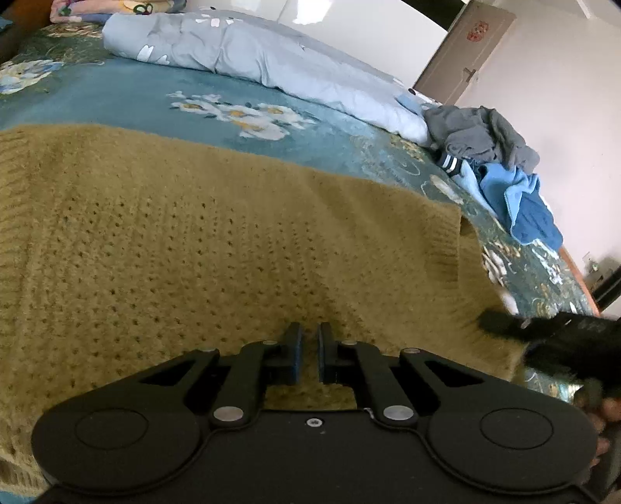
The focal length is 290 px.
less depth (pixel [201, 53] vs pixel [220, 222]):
Pixel [220, 222].
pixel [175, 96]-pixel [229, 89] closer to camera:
Pixel [175, 96].
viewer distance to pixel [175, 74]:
379 mm.
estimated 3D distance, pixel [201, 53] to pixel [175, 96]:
150 mm.
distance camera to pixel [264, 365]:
90 mm.
